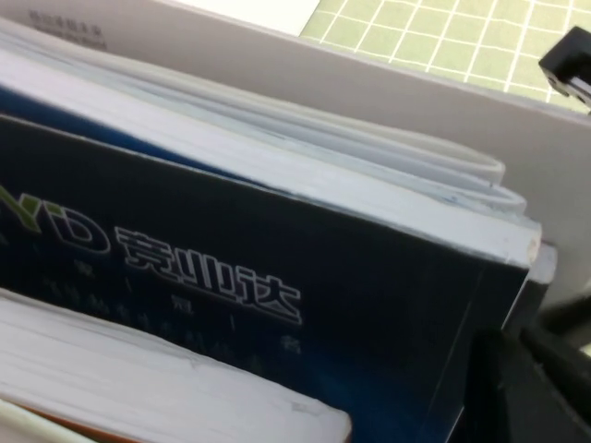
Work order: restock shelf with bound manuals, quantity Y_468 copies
Question: Tell me the distance between the dark-blue book at pixel [232, 305] and pixel [512, 408]. Use cm. Round it.
Answer: About 9 cm.

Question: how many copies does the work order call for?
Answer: Y_468 copies

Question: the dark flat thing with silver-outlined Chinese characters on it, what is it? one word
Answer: book

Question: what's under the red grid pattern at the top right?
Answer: The grid pattern at the top right is pale green with white lines, not red.

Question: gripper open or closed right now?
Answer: looks open

Question: How far is pixel [272, 310] from pixel [259, 323]? Use cm. Round it.
Answer: About 1 cm.

